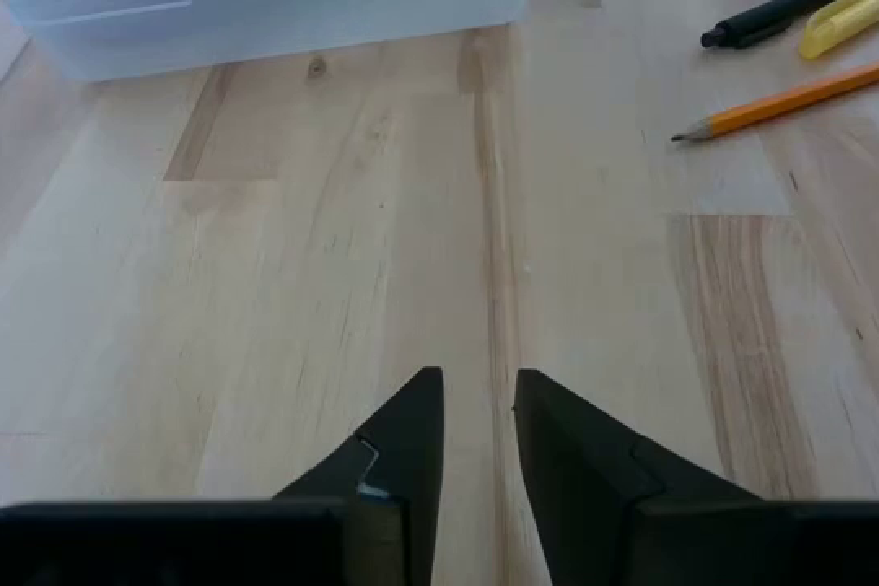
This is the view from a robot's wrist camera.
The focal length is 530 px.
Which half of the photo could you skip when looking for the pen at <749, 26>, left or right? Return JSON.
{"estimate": "left"}
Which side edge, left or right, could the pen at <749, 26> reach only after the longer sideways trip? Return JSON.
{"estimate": "left"}
